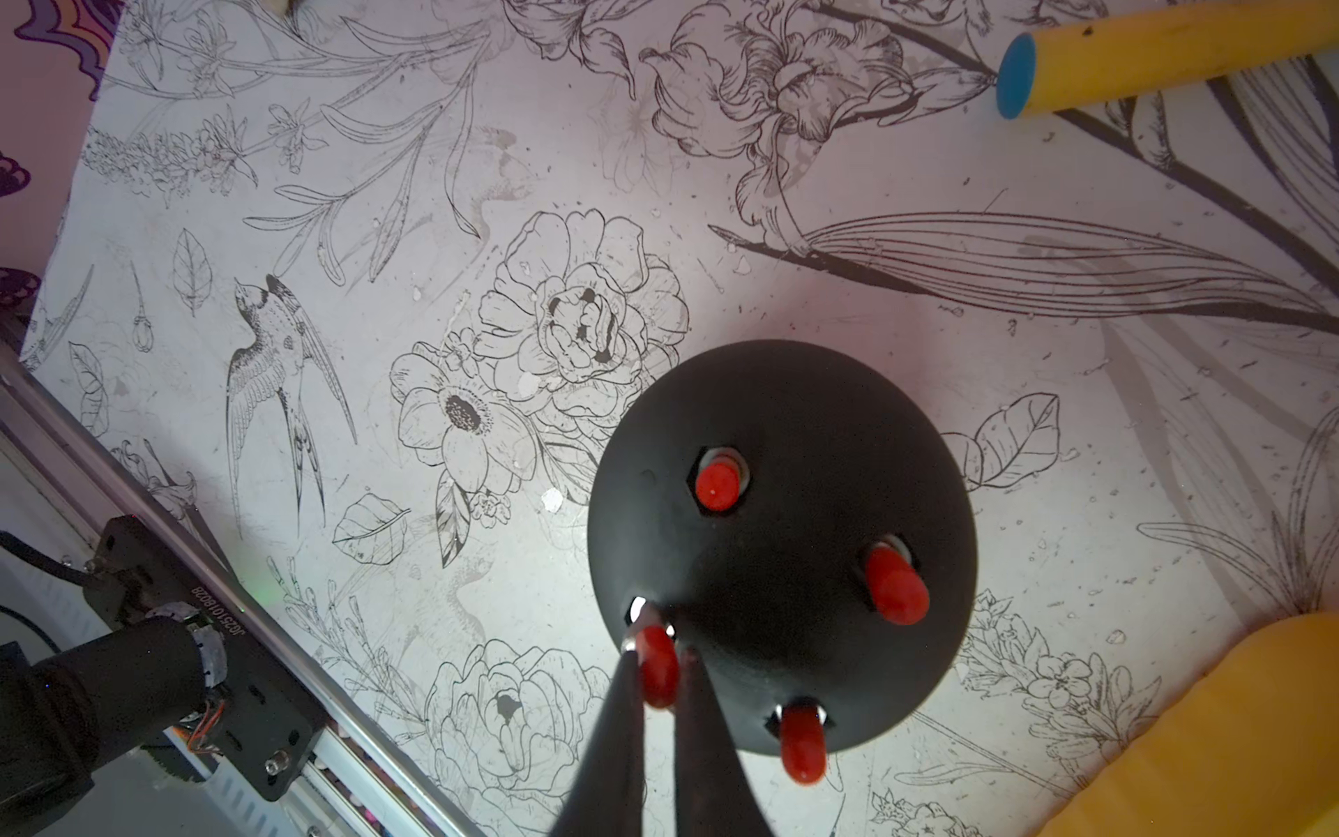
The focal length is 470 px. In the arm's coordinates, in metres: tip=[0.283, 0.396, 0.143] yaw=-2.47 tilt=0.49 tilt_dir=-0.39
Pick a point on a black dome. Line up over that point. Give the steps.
Black dome: pixel (789, 406)
Where the gripper would land: (675, 641)
Error right in the picture ≈ 0.025 m
Error up in the picture ≈ 0.051 m
Picture right, in the arm's axes = (cos(yaw), sin(yaw)) = (cos(-2.47), sin(-2.47)) = (-0.783, -0.622)
Picture up, in the arm's axes = (-sin(yaw), cos(yaw)) = (0.622, -0.783)
Move = error right × picture right + error up × picture up = 0.025 × (-0.783, -0.622) + 0.051 × (0.622, -0.783) = (0.012, -0.055) m
Target = tip + move = (0.283, 0.396) + (0.012, -0.055) = (0.295, 0.341) m
Length of the move = √(0.012² + (-0.055)²) = 0.056 m
Lined up to begin with (within 0.02 m)? 0.056 ≥ 0.02, so no
